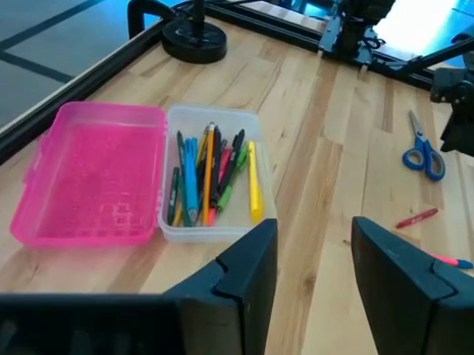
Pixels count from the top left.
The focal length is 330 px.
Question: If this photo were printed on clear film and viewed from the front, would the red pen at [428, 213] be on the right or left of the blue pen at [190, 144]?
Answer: right

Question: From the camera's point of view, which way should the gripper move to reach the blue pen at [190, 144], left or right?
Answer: left

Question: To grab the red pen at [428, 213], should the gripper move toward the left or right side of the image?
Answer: right

